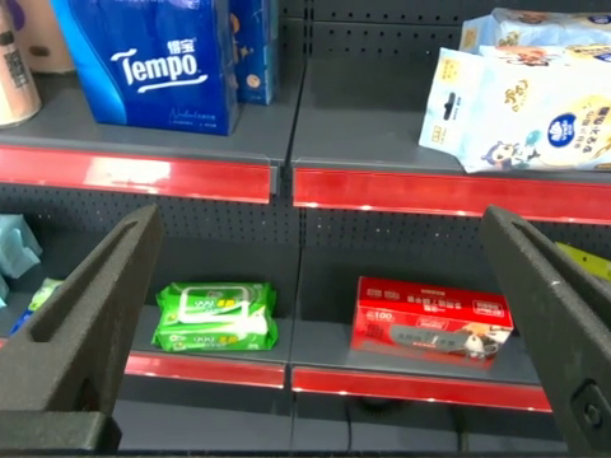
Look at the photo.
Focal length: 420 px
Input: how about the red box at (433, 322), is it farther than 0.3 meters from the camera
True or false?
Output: True.
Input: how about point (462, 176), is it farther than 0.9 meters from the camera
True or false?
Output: False.
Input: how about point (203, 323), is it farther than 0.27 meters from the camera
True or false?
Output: True.
